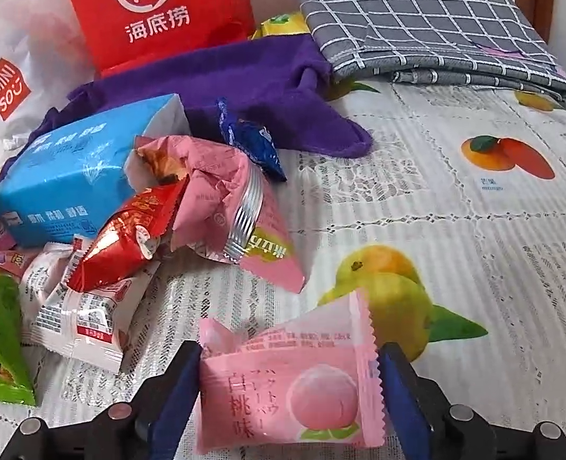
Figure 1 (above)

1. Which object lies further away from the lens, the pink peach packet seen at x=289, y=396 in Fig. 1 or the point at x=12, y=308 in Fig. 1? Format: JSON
{"estimate": "point at x=12, y=308 in Fig. 1"}
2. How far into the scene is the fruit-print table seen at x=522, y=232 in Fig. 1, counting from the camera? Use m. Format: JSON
{"estimate_m": 0.151}
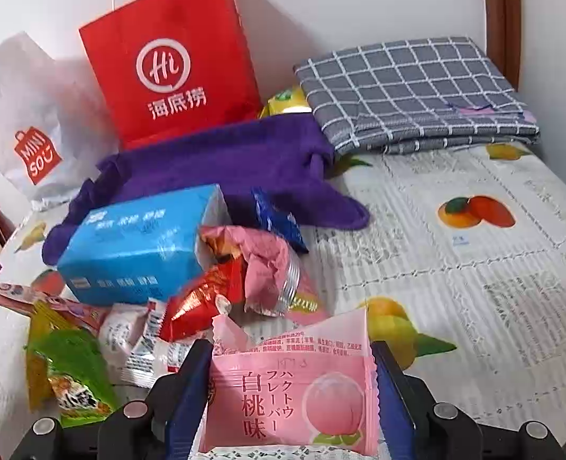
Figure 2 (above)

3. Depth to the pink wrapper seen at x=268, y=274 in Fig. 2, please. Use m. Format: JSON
{"estimate_m": 0.207}
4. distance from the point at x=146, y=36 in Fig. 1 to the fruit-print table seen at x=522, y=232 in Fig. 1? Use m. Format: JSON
{"estimate_m": 0.467}
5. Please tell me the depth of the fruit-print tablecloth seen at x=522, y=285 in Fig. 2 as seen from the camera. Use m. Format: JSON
{"estimate_m": 0.203}
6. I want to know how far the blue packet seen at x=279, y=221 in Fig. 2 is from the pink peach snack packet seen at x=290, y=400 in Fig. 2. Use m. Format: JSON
{"estimate_m": 0.179}
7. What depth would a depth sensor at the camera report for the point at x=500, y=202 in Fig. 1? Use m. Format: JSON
{"estimate_m": 0.169}
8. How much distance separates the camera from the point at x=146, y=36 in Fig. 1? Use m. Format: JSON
{"estimate_m": 0.361}
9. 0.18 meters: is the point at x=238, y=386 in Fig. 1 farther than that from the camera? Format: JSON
{"estimate": false}
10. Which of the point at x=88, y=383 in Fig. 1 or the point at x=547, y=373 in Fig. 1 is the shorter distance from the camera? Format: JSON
{"estimate": "point at x=547, y=373 in Fig. 1"}
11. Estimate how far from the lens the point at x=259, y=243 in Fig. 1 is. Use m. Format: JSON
{"estimate_m": 0.144}
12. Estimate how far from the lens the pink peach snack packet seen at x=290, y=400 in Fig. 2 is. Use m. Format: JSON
{"estimate_m": 0.088}
